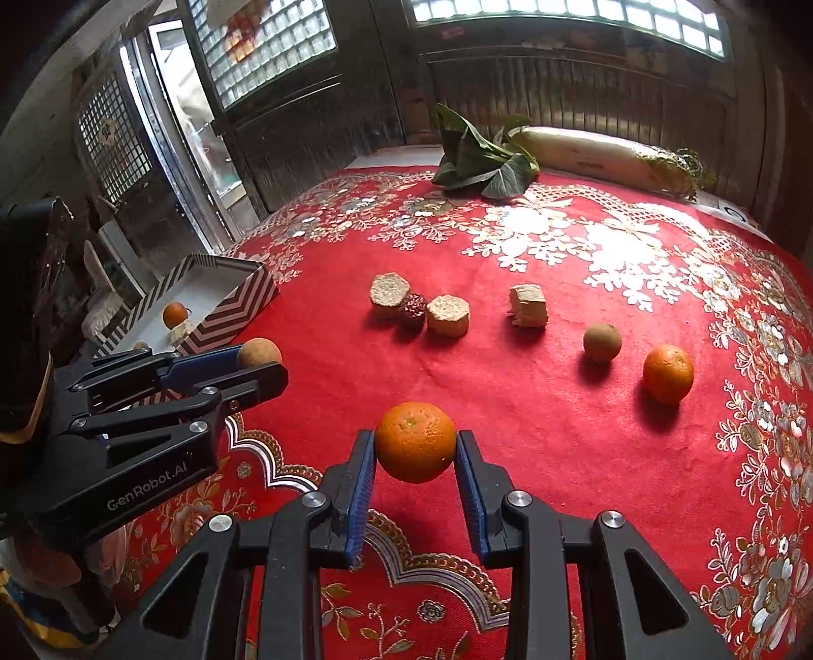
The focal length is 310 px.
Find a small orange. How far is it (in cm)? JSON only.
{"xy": [416, 436], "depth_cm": 11.0}
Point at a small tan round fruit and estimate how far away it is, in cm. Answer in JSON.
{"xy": [602, 340], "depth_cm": 15.6}
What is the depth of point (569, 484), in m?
0.130
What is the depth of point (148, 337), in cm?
30.7
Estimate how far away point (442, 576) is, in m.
0.116
